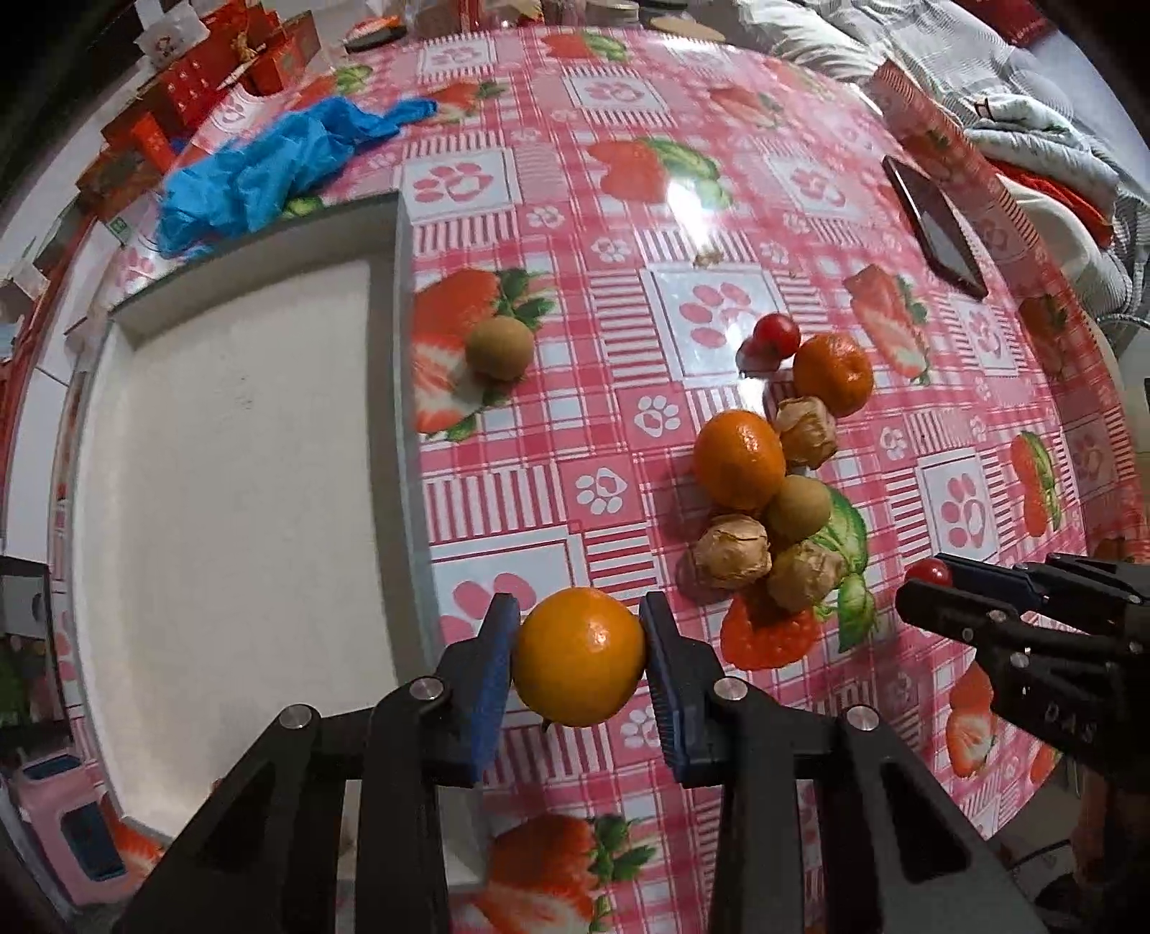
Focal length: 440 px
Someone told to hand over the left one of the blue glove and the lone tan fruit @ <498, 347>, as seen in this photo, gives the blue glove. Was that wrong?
no
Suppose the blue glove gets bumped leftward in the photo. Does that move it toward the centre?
no
